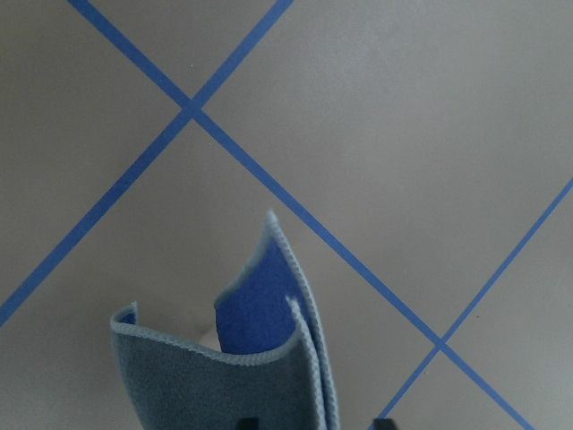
| the point at (371, 221) camera depth | 42 centimeters |
| measured depth of the point at (157, 343) | 27 centimeters |
| larger camera distance the point at (317, 150) or the point at (77, 205) | The point at (317, 150) |
| the point at (251, 199) camera distance | 37 centimeters |
| depth reading for the point at (433, 29) | 40 centimeters |
| depth of the point at (364, 107) | 39 centimeters |
